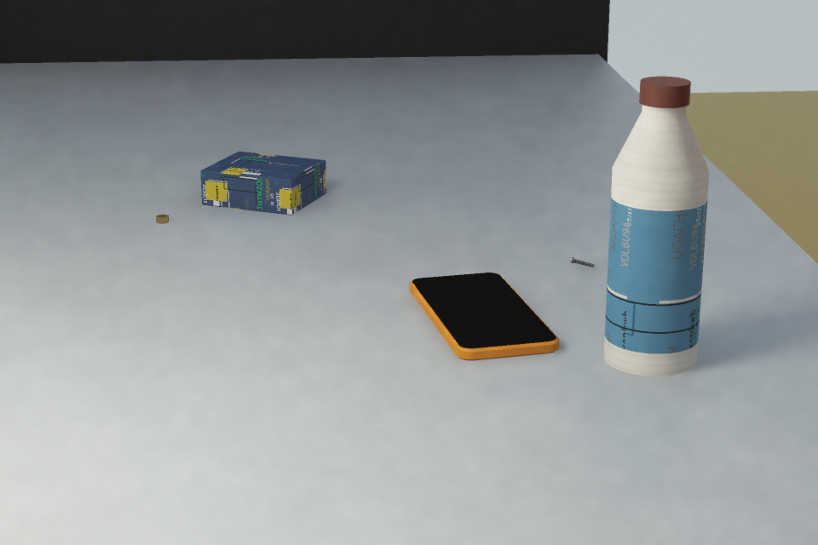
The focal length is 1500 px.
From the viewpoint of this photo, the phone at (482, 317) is 100.4 cm away.
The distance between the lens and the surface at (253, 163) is 129.1 cm.
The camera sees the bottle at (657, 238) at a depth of 90.1 cm.
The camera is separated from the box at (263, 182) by 125.3 cm.
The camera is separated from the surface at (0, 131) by 153.2 cm.
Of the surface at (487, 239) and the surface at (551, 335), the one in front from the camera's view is the surface at (551, 335).
